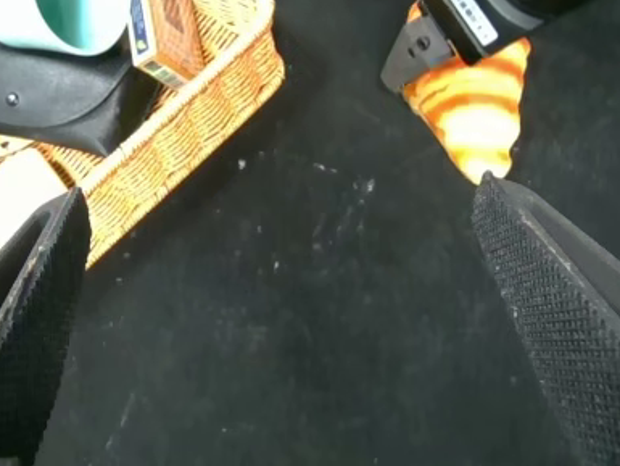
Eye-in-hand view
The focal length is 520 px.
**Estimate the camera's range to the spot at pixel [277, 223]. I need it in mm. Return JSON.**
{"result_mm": 346}

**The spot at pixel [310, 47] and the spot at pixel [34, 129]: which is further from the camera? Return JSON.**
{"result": "spot at pixel [310, 47]"}

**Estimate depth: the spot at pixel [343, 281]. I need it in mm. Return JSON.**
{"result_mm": 327}

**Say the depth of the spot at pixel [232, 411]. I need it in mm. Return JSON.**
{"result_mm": 303}

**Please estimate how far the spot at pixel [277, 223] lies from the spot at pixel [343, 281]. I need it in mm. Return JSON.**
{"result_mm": 59}

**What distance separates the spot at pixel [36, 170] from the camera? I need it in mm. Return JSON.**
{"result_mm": 351}

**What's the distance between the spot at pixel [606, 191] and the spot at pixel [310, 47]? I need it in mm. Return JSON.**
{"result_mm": 221}

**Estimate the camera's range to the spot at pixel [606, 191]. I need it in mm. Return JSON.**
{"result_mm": 331}

